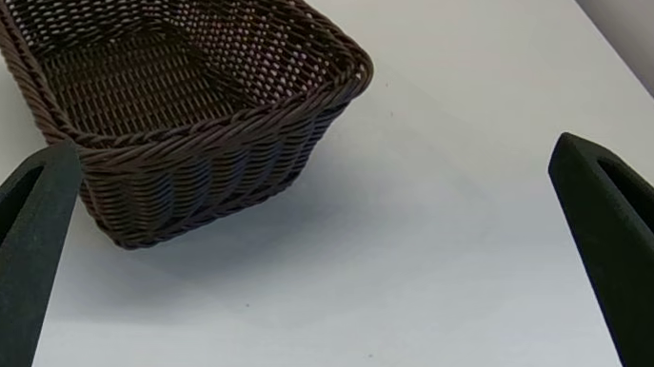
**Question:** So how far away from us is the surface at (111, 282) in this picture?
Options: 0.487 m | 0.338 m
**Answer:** 0.338 m

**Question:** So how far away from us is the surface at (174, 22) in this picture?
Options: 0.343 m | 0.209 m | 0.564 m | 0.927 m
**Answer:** 0.564 m

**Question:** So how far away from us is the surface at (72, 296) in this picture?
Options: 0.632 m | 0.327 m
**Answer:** 0.327 m

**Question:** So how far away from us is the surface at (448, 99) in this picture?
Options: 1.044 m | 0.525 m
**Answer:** 0.525 m

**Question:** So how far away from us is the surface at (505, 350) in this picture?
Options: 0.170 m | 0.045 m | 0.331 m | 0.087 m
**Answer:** 0.331 m

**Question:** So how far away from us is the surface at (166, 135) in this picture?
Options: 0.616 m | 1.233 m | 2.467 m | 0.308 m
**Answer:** 0.308 m

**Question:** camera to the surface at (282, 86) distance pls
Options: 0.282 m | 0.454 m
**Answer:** 0.454 m

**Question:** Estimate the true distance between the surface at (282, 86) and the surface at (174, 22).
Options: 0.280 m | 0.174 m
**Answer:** 0.174 m

